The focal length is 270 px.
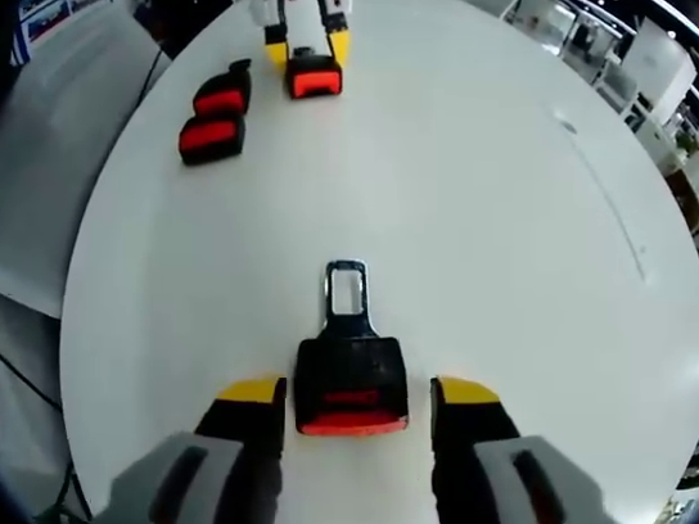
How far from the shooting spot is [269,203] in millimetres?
170

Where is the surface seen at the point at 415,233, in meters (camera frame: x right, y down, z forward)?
(0.042, -0.018, 0.168)

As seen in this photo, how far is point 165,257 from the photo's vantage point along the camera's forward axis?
14.9 centimetres

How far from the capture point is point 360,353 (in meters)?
0.119

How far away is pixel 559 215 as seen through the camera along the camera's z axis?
7.51 inches

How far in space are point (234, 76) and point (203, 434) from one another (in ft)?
0.912

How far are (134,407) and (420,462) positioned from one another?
0.549ft

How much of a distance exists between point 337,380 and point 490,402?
2.54 inches

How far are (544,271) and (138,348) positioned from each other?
280 mm

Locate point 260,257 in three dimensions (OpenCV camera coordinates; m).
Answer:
(-0.052, -0.003, 0.154)

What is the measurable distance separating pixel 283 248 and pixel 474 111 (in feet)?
0.833

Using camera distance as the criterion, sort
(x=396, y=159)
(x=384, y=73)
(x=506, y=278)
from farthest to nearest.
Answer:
(x=384, y=73), (x=396, y=159), (x=506, y=278)

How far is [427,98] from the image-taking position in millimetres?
243

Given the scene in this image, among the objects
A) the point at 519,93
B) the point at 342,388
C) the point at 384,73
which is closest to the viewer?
the point at 342,388

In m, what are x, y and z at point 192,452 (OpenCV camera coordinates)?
(-0.042, 0.051, 0.050)

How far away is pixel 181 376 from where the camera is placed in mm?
120

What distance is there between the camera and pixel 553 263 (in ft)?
0.551

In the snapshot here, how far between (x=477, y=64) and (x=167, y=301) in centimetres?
50.6

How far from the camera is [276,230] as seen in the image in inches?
6.37

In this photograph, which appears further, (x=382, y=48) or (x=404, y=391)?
(x=382, y=48)

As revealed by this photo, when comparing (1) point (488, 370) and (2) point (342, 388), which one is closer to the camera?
(2) point (342, 388)

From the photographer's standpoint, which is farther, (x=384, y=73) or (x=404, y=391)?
(x=384, y=73)

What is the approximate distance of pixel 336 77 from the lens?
0.682 ft
